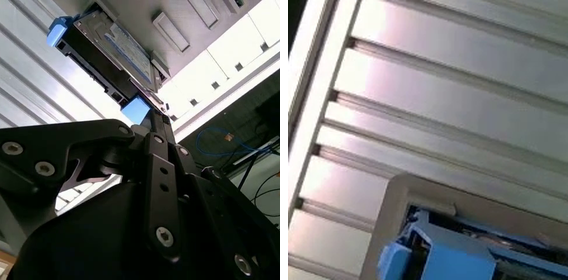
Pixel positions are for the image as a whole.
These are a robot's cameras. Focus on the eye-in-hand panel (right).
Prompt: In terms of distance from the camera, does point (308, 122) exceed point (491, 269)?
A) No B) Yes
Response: B) Yes

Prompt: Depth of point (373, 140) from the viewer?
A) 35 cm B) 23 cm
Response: A) 35 cm

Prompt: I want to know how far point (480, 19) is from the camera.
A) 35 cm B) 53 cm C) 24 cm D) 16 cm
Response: A) 35 cm

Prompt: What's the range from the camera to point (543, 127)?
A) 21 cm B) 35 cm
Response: B) 35 cm

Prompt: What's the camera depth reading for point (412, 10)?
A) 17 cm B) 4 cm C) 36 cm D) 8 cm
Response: C) 36 cm

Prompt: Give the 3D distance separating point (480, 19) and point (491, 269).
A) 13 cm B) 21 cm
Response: B) 21 cm

